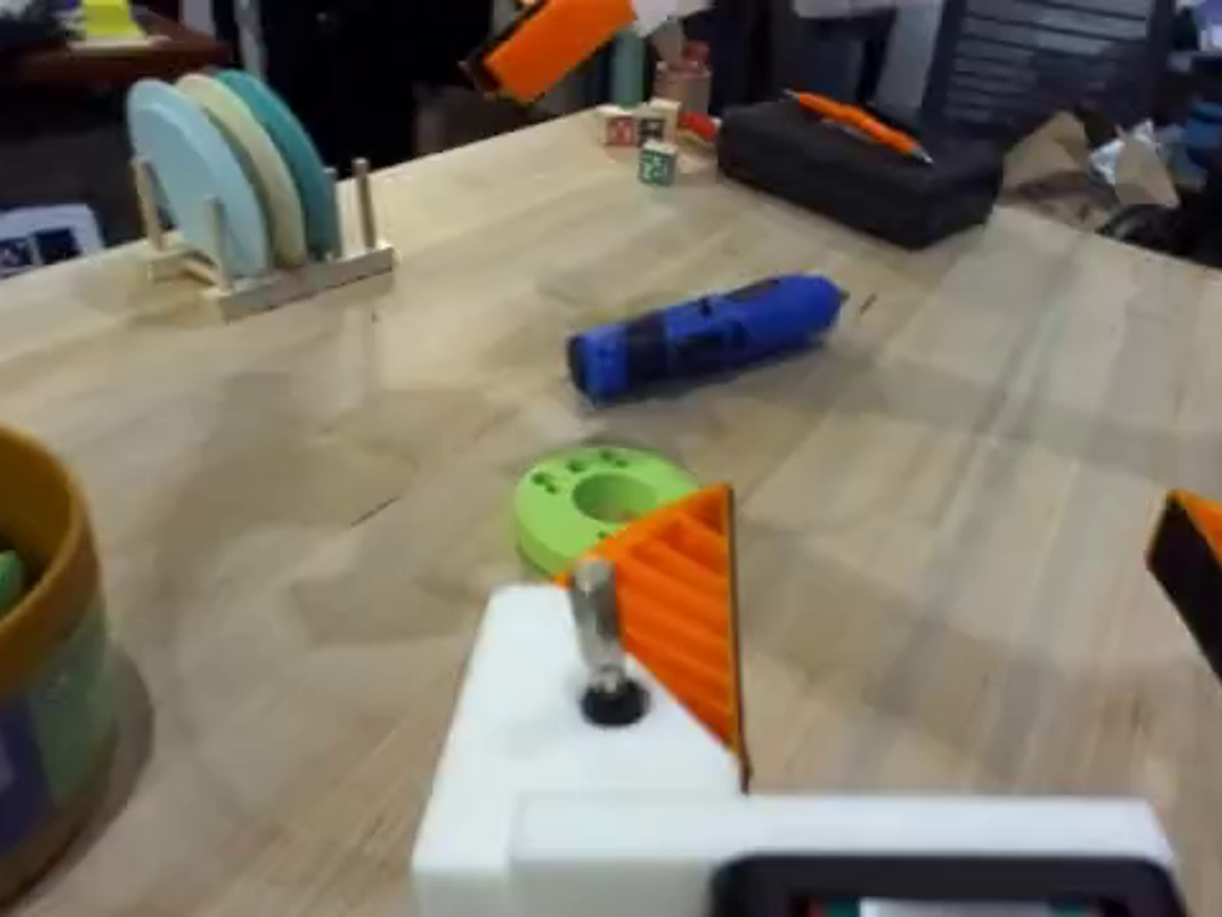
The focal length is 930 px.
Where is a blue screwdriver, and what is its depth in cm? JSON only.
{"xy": [719, 332], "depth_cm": 55.0}
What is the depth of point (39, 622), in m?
0.23
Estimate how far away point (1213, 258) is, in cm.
169.0
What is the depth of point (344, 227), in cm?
67.0
